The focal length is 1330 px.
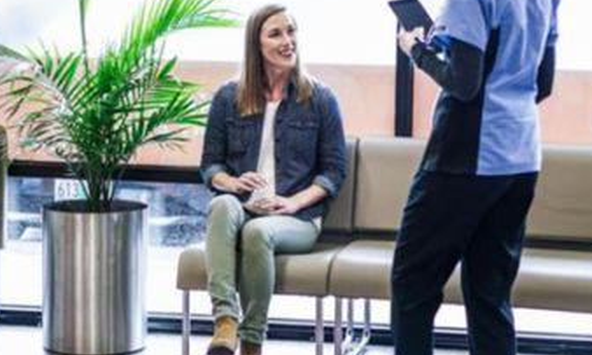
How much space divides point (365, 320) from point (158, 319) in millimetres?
835

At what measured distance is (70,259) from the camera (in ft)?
15.3

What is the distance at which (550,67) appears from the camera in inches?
134

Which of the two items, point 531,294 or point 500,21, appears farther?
point 531,294

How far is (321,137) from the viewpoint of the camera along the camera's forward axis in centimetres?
450

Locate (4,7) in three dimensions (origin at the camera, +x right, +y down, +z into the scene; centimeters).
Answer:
(-115, -67, 519)

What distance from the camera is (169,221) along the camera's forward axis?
5.15m

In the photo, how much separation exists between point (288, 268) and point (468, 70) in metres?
1.30

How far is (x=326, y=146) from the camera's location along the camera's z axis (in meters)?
4.50

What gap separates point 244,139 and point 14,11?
1.28 m

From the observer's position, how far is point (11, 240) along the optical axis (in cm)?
529

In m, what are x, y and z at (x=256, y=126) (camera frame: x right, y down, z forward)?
(-0.13, -0.17, 4.49)

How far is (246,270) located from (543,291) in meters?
0.93

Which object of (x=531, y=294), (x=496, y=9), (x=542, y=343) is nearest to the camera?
(x=496, y=9)

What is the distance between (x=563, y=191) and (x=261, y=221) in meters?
1.05

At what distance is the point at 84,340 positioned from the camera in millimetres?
4707

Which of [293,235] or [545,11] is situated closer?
[545,11]

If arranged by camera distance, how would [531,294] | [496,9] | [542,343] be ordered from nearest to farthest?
[496,9] → [531,294] → [542,343]

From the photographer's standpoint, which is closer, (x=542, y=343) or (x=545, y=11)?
(x=545, y=11)

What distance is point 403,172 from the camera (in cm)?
472

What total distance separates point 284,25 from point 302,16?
0.59 metres

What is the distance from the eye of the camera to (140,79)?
471 cm

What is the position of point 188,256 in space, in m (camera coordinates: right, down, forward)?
(-0.36, 0.26, 4.37)
